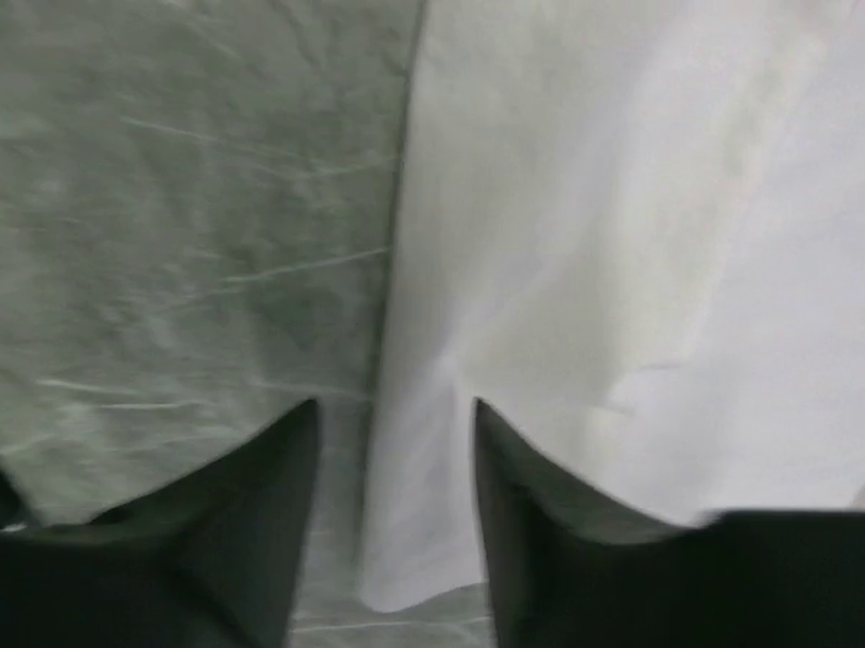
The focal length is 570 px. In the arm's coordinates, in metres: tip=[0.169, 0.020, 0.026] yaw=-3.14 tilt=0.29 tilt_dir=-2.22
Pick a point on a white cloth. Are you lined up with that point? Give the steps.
White cloth: at (600, 147)
Where the gripper would land: (383, 364)
Offset right in the image ~ 0.054 m
Offset up in the image ~ 0.061 m
Image right, in the arm's axes = (cos(yaw), sin(yaw)) = (cos(-3.14), sin(-3.14)) = (-1.000, -0.002)
Image up, in the arm's axes = (-sin(yaw), cos(yaw)) = (0.002, -1.000)
Move = offset right * image right + offset up * image up = 0.054 * (-1.000, -0.002) + 0.061 * (0.002, -1.000) = (-0.054, -0.061) m
New position = tip + move = (0.169, 0.020) + (-0.054, -0.061) = (0.115, -0.041) m
Distance to move = sqrt((-0.054)**2 + (-0.061)**2) = 0.081 m
Lined up (within 0.02 m)? 0.081 >= 0.02, so no
